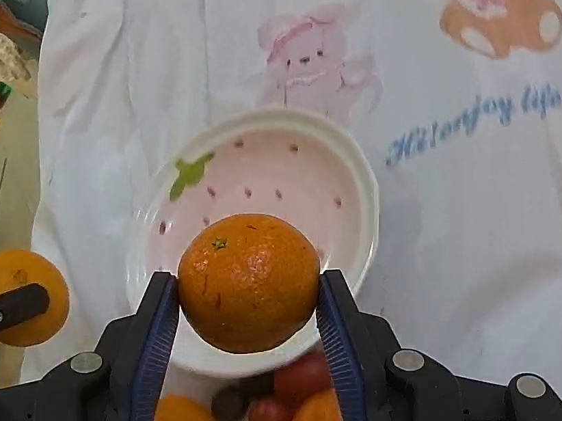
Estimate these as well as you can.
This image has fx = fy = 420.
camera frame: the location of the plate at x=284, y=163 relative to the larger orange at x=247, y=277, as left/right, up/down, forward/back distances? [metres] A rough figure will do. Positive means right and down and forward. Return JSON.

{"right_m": 0.03, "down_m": -0.03, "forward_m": 0.22}

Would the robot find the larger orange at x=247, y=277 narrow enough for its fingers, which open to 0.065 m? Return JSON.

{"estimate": true}

